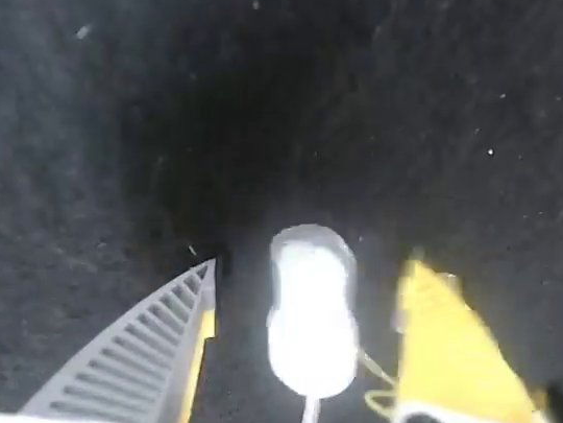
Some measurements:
Any idea how far the surface at (x=319, y=33) is from the surface at (x=542, y=120)?
Answer: As the crow flies, the surface at (x=319, y=33) to the surface at (x=542, y=120) is 0.058 m.
What's the camera's distance to the surface at (x=367, y=241)?
Answer: The distance from the camera to the surface at (x=367, y=241) is 0.136 m.
Tell me how far it is between the surface at (x=367, y=241) and the surface at (x=558, y=279).
Answer: In the real scene, the surface at (x=367, y=241) and the surface at (x=558, y=279) are separated by 0.082 m, point to point.
Compute the norm of the vector from the surface at (x=97, y=95) to the surface at (x=190, y=103).
Answer: The surface at (x=97, y=95) and the surface at (x=190, y=103) sit about 0.021 m from each other.
Depth of the surface at (x=200, y=253) from the viewer?
Answer: The surface at (x=200, y=253) has a depth from the camera of 0.146 m.
